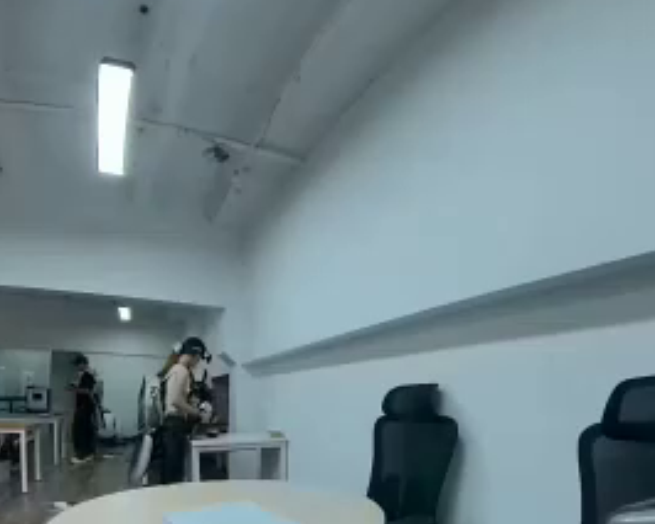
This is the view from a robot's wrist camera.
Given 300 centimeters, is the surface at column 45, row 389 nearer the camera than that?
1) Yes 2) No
2)
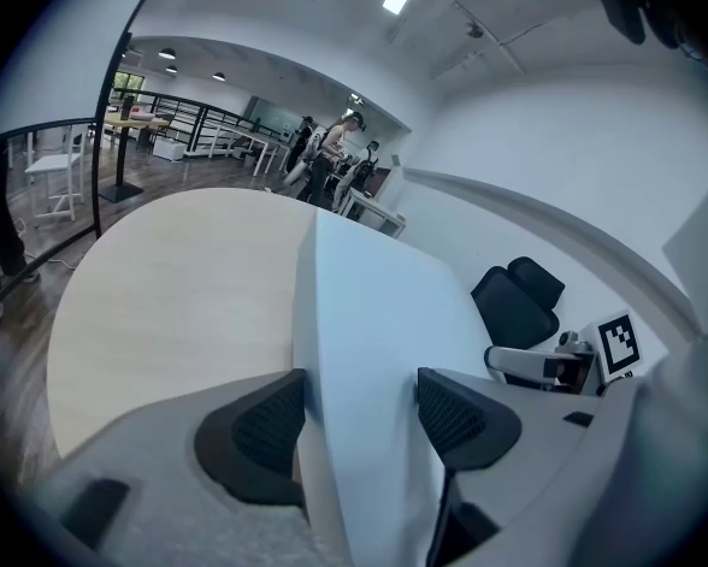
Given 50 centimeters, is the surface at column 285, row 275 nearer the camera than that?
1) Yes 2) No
1)
